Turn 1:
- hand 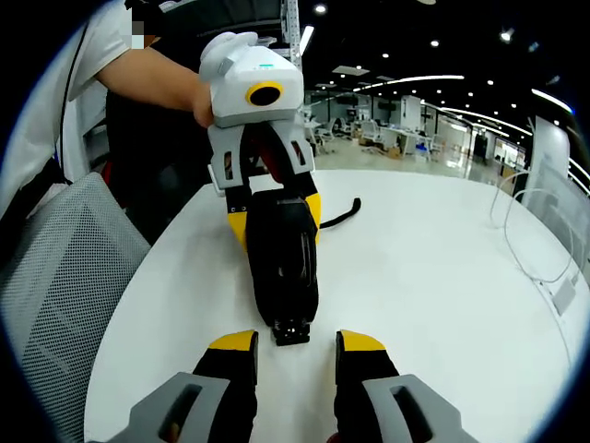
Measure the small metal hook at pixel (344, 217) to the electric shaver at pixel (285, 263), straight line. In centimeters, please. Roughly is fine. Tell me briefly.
It's about 16 cm.
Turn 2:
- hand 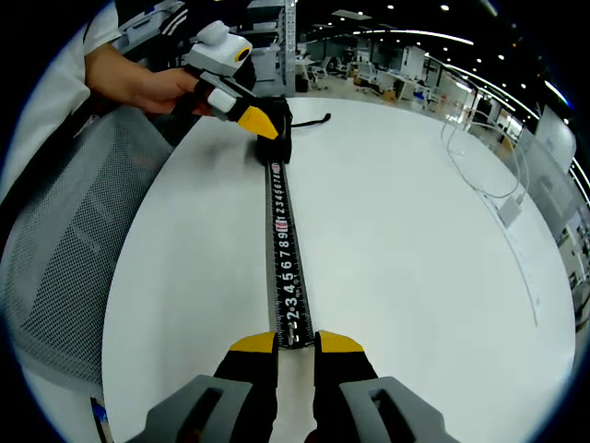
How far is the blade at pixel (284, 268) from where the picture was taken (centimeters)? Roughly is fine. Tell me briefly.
It's about 15 cm away.
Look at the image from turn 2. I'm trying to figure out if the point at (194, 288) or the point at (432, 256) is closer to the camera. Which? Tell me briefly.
That's the point at (194, 288).
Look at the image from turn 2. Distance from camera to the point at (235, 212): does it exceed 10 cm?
yes
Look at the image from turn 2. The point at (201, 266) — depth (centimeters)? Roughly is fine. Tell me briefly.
Somewhere near 16 cm.
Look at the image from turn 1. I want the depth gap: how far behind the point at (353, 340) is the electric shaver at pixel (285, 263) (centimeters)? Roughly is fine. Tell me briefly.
About 4 cm.
